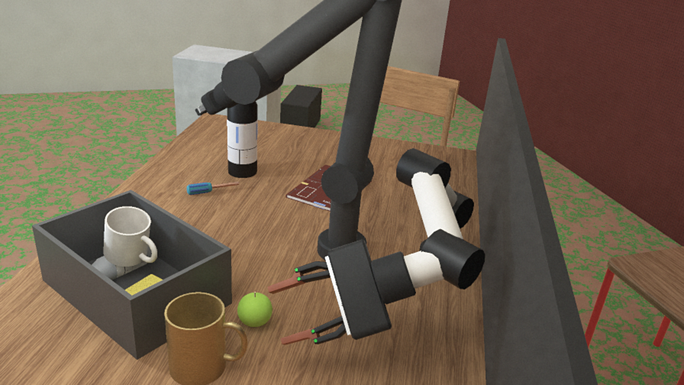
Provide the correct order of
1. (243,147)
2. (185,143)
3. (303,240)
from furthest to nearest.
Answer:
(185,143) > (243,147) > (303,240)

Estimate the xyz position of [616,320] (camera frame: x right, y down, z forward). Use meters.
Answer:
(1.157, 0.539, 2.495)

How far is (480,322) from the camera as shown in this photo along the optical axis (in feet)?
3.595

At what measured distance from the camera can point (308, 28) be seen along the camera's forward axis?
99.2cm

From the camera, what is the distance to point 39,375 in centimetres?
90.6

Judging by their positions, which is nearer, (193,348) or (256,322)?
(193,348)

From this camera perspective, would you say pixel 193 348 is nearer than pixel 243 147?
Yes

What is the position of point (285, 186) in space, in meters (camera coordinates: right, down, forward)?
(-0.146, -0.017, 1.517)

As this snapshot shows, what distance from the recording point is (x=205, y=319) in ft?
3.135

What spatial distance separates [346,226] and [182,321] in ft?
1.296

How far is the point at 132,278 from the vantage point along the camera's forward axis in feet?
3.704

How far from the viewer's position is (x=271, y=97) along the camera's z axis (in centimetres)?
271.0

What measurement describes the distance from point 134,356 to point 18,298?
27.8 centimetres

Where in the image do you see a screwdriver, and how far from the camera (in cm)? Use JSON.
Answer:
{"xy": [205, 187], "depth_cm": 143.9}

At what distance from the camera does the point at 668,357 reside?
231.2 cm

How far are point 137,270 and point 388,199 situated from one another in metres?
0.632

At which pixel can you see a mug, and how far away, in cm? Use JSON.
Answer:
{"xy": [199, 345], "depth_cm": 87.4}

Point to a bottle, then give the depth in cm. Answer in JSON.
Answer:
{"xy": [242, 140], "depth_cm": 148.8}

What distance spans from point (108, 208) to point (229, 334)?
365 mm

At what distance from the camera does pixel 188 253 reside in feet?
3.657
